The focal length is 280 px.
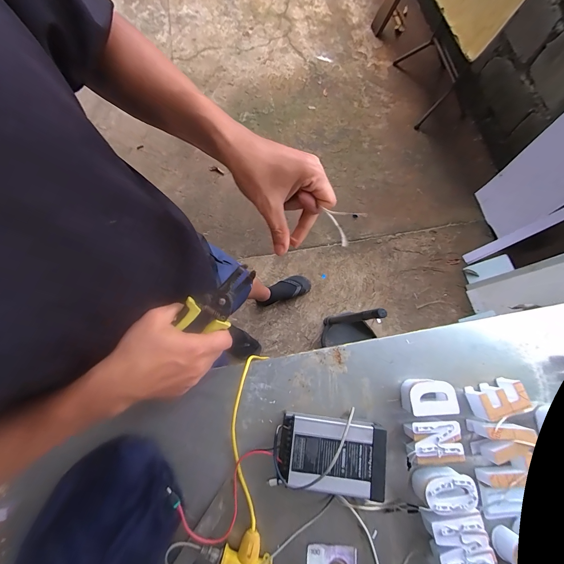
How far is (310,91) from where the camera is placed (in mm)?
1760

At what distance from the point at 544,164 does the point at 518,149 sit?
0.669ft

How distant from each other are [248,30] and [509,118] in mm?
1688

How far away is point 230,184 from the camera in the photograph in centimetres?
155.7

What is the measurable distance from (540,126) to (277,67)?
1487mm

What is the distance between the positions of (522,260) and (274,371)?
1.422 m

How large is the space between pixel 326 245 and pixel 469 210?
2.688 feet

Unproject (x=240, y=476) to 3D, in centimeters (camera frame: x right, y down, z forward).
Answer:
(-7.4, 34.9, 50.2)

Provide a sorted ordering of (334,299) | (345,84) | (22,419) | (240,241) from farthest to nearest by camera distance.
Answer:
1. (345,84)
2. (240,241)
3. (334,299)
4. (22,419)

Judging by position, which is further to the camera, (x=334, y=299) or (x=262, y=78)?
(x=262, y=78)

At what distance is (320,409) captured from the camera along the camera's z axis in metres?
0.528

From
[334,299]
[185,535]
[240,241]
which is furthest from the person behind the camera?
[240,241]

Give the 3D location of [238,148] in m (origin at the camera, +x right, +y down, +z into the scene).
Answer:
(-0.043, -0.132, 0.278)

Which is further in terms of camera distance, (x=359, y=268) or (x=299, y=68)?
(x=299, y=68)

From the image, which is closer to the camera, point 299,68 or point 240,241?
point 240,241

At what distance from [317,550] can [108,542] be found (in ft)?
1.130

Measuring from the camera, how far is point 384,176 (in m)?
1.570

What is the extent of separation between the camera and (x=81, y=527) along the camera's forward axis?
0.457 m

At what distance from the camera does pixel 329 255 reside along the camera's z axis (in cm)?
141.9

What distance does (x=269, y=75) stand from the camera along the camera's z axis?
1776mm

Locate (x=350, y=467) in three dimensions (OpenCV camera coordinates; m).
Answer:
(0.115, 0.311, 0.471)

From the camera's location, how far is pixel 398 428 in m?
0.535

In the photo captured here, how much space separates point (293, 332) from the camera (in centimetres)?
132.6
